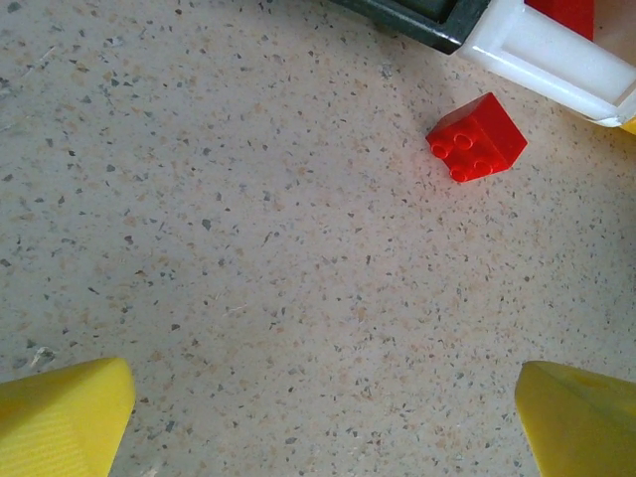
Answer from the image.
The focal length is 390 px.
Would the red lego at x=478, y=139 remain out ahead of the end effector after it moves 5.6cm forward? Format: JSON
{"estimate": true}
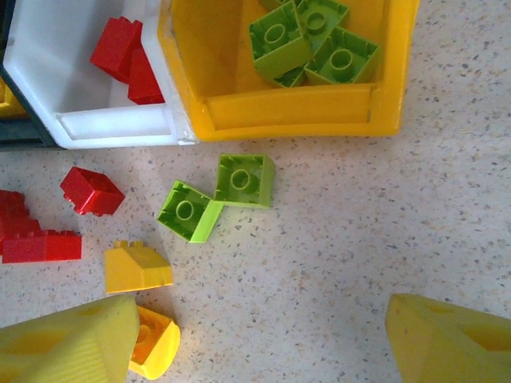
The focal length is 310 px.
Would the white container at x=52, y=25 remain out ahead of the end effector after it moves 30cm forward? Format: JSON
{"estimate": false}
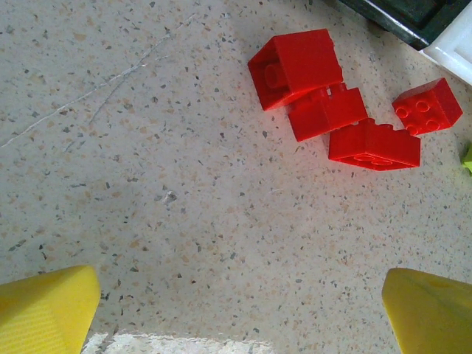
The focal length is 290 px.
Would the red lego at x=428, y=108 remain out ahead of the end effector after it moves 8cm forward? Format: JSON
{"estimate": true}
